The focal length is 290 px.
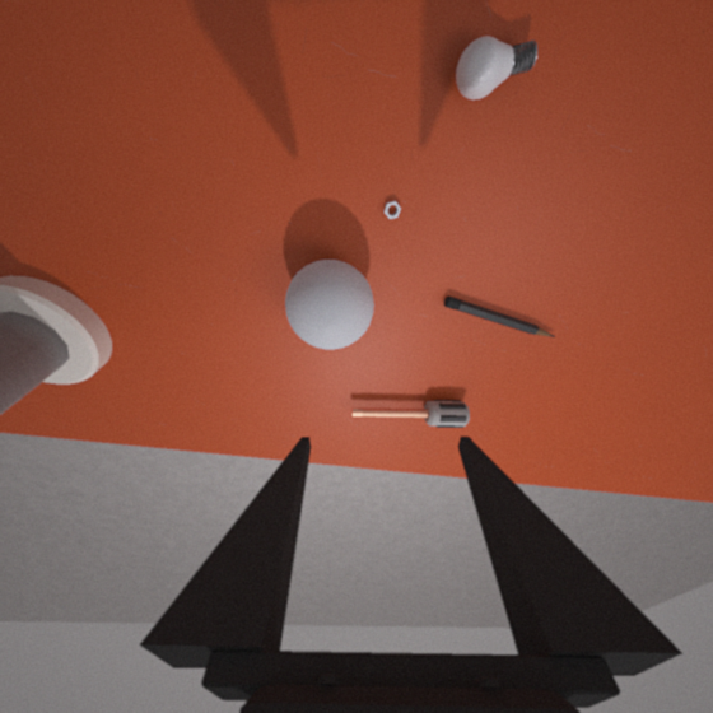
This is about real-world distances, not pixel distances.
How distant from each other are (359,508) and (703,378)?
77.54 inches

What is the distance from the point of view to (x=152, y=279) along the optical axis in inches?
8.73

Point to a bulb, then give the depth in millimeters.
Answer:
(492, 65), 144 millimeters

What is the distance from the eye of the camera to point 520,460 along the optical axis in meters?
0.37

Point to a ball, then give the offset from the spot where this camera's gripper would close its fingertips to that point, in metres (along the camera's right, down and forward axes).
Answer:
[329, 304], offset (-0.029, -0.069, 0.044)

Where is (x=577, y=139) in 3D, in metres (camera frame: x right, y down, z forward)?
(0.137, -0.134, 0.182)

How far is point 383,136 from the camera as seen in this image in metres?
0.18

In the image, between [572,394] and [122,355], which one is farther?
[572,394]

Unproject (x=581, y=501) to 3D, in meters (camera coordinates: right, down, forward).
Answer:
(1.547, 0.995, 2.020)

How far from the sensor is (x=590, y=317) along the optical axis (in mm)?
256

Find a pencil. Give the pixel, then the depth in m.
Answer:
(494, 316), 0.241 m

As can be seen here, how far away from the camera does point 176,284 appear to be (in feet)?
0.74

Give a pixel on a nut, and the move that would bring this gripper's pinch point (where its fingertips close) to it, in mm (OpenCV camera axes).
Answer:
[396, 213], offset (15, -135, 66)

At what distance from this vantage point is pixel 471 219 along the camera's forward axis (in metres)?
0.21

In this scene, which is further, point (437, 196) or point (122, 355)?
point (122, 355)

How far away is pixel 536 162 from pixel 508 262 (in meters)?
0.06

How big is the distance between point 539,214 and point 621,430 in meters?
0.30

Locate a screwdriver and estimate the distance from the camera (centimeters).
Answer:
[432, 413], 28.6 centimeters

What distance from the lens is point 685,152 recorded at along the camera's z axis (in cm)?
18.8

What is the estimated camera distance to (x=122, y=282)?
0.729 ft

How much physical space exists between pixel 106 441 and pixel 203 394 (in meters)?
0.14
